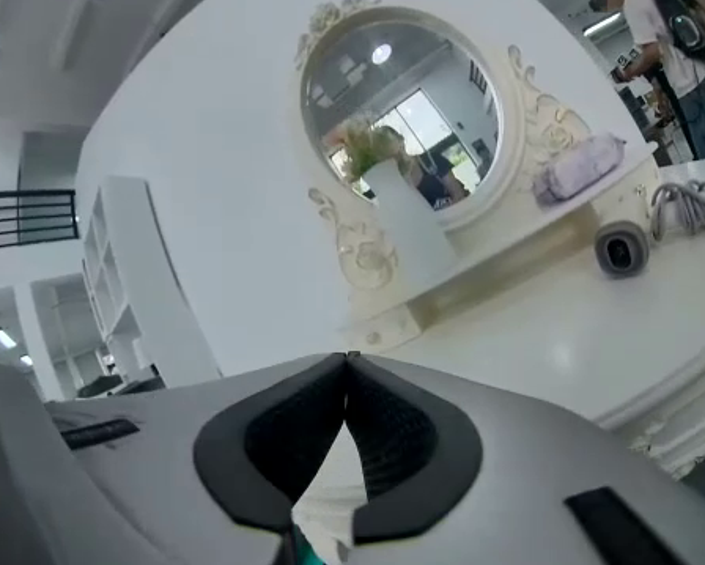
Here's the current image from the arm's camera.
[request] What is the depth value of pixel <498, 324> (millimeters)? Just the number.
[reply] 348
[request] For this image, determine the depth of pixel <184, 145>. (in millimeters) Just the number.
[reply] 754
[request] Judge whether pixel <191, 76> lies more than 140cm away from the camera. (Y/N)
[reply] N.
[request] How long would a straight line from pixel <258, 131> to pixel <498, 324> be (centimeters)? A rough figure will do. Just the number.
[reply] 77
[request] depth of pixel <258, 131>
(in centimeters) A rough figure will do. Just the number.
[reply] 59
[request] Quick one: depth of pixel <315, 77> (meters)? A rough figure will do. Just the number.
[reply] 0.50
